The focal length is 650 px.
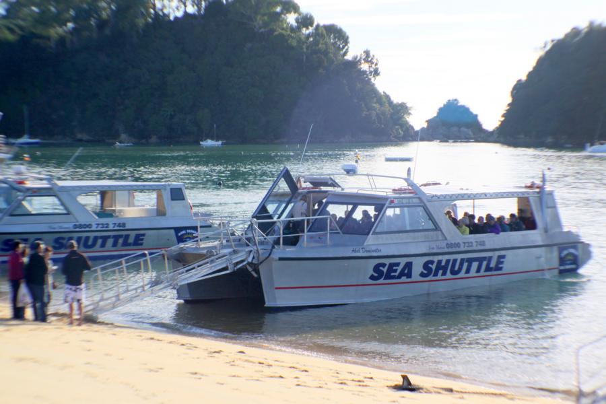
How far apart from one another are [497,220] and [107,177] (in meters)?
39.1

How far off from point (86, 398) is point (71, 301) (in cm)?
569

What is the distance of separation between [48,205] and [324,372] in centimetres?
1355

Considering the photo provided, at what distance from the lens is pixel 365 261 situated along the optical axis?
50.1ft

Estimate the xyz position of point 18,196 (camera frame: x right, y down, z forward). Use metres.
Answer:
(-8.83, -0.18, 20.30)

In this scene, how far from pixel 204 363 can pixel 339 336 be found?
4.32 meters

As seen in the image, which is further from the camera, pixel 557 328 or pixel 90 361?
pixel 557 328

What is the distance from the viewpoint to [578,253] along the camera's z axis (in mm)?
18953

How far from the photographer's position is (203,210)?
1305 inches

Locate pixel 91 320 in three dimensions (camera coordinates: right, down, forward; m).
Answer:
(-4.36, 2.46, 13.52)

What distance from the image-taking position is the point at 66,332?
11.3 metres

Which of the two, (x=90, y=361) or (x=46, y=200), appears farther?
(x=46, y=200)

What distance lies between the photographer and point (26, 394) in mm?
7125

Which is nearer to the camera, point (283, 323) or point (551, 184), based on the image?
point (283, 323)

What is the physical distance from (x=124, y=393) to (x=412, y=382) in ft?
15.3

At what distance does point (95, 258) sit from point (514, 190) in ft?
43.4

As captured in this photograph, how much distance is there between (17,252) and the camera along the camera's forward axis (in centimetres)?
1252

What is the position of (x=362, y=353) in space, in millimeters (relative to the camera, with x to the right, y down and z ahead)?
(1159, 2953, 12719)

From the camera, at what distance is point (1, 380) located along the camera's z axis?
7586 millimetres

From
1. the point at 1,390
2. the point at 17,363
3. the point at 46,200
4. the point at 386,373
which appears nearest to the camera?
the point at 1,390

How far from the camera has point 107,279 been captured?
61.6 feet

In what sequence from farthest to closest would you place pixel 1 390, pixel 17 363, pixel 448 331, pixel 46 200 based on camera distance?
pixel 46 200 → pixel 448 331 → pixel 17 363 → pixel 1 390

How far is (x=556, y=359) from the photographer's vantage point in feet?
41.2
